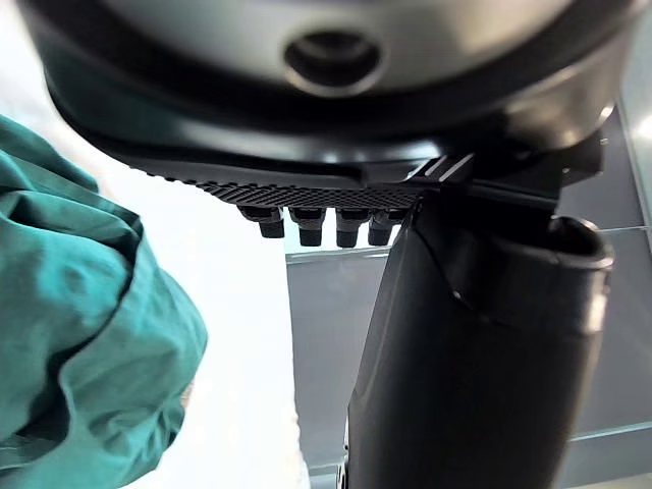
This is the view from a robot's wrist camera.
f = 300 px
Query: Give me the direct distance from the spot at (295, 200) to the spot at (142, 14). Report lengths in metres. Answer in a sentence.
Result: I'd say 0.05 metres.
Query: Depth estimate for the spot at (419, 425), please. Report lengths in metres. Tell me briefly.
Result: Roughly 0.05 metres from the viewpoint.
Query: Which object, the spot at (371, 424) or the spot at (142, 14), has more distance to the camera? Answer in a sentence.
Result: The spot at (371, 424) is the more distant one.
